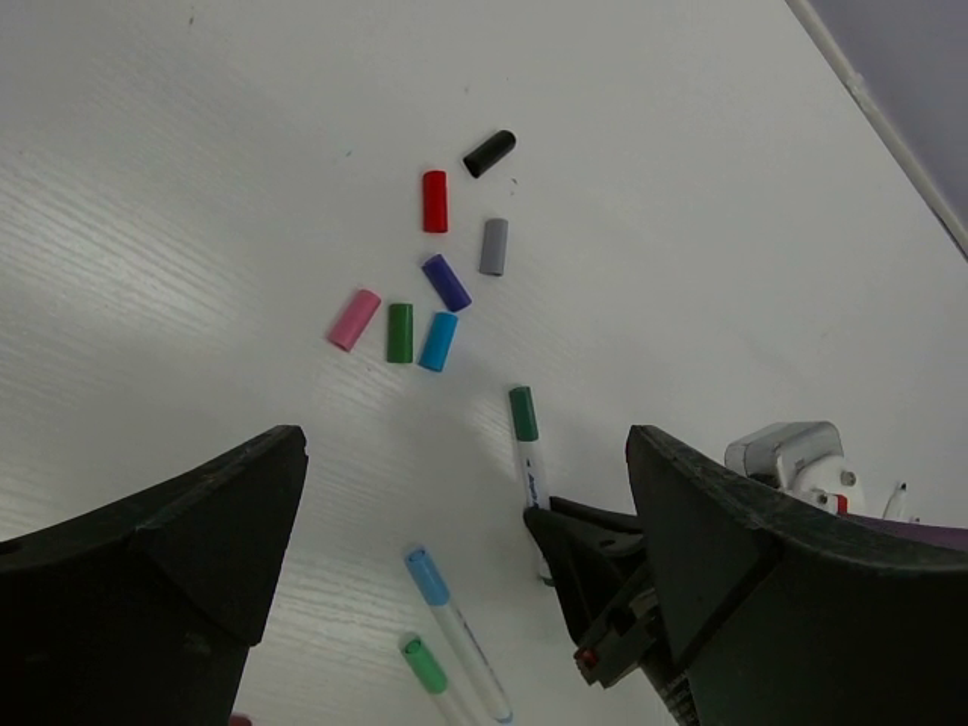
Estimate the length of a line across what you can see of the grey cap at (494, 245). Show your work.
Real size ≈ 3.0 cm
Edge pixels: (491, 274), (497, 218)
Size in the image = √((497 - 491)² + (274 - 218)²) = 56 px
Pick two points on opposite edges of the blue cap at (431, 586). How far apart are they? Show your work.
Real size ≈ 3.5 cm
Edge pixels: (413, 550), (442, 606)
Size in the image = √((442 - 413)² + (606 - 550)²) = 63 px
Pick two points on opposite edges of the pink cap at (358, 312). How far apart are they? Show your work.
Real size ≈ 3.1 cm
Edge pixels: (336, 345), (372, 292)
Size in the image = √((372 - 336)² + (345 - 292)²) = 64 px
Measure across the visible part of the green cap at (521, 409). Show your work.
Real size ≈ 3.2 cm
Edge pixels: (518, 386), (527, 440)
Size in the image = √((527 - 518)² + (440 - 386)²) = 55 px
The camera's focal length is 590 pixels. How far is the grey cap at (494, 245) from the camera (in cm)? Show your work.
Distance from the camera = focal length · real size / size in the image = 590 · 3.0 / 56 = 31.6 cm
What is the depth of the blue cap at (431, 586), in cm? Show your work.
Distance from the camera = focal length · real size / size in the image = 590 · 3.5 / 63 = 32.8 cm
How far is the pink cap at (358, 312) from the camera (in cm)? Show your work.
Distance from the camera = focal length · real size / size in the image = 590 · 3.1 / 64 = 28.6 cm
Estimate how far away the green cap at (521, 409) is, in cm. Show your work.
Distance from the camera = focal length · real size / size in the image = 590 · 3.2 / 55 = 34.3 cm
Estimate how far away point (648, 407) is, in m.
0.392
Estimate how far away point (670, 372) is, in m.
0.401
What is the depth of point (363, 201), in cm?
28.8
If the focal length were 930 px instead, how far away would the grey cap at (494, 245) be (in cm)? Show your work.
Distance from the camera = focal length · real size / size in the image = 930 · 3.0 / 56 = 49.8 cm
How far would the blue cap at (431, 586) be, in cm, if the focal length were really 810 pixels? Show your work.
Distance from the camera = focal length · real size / size in the image = 810 · 3.5 / 63 = 45.0 cm
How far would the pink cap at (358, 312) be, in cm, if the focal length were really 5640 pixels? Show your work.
Distance from the camera = focal length · real size / size in the image = 5640 · 3.1 / 64 = 273.2 cm
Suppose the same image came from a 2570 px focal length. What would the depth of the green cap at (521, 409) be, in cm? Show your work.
Distance from the camera = focal length · real size / size in the image = 2570 · 3.2 / 55 = 149.5 cm
